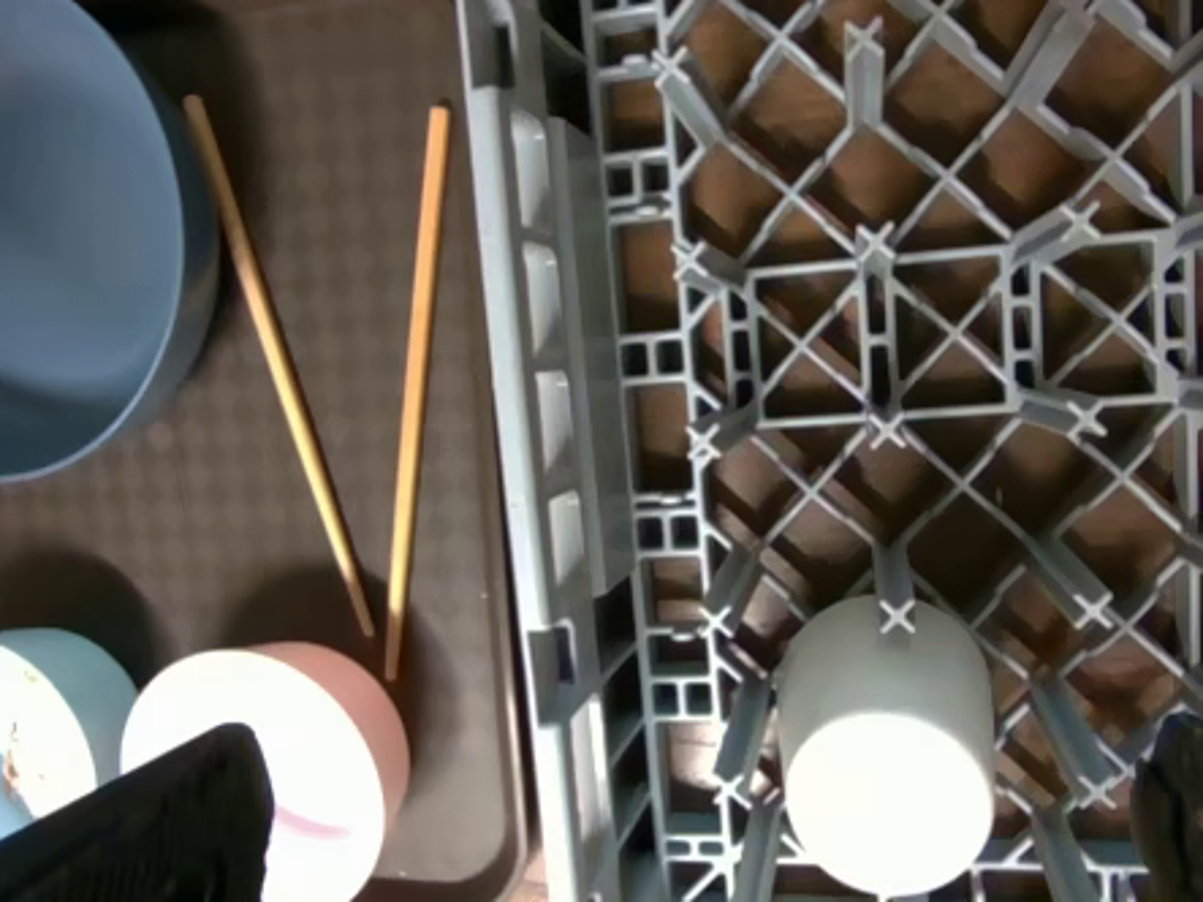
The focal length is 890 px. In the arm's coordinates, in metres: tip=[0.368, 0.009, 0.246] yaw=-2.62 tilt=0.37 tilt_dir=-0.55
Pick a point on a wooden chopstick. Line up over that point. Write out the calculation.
Wooden chopstick: pixel (278, 357)
Spot straight below the gripper: (812, 501)
Gap right in the picture ≈ -0.229 m
Gap up in the picture ≈ 0.053 m
Picture right, in the arm's axes = (cos(yaw), sin(yaw)) = (cos(-2.62), sin(-2.62)) = (-0.867, -0.498)
Picture up, in the arm's axes = (-sin(yaw), cos(yaw)) = (0.498, -0.867)
Move = gap right × picture right + gap up × picture up = -0.229 × (-0.867, -0.498) + 0.053 × (0.498, -0.867) = (0.225, 0.068) m
Target = tip + move = (0.368, 0.009) + (0.225, 0.068) = (0.593, 0.077) m
Length of the move = √(0.225² + 0.068²) = 0.235 m
Lined up before the move (within 0.02 m)? 0.235 ≥ 0.02, so no
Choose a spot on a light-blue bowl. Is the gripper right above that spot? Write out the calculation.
Light-blue bowl: pixel (25, 248)
Spot straight below the gripper: (812, 501)
Gap right in the picture ≈ -0.356 m
Gap up in the picture ≈ 0.102 m
Picture right, in the arm's axes = (cos(yaw), sin(yaw)) = (cos(-2.62), sin(-2.62)) = (-0.867, -0.498)
Picture up, in the arm's axes = (-sin(yaw), cos(yaw)) = (0.498, -0.867)
Move = gap right × picture right + gap up × picture up = -0.356 × (-0.867, -0.498) + 0.102 × (0.498, -0.867) = (0.359, 0.089) m
Target = tip + move = (0.368, 0.009) + (0.359, 0.089) = (0.727, 0.098) m
Length of the move = √(0.359² + 0.089²) = 0.370 m
Lined up (within 0.02 m)? 0.370 ≥ 0.02, so no
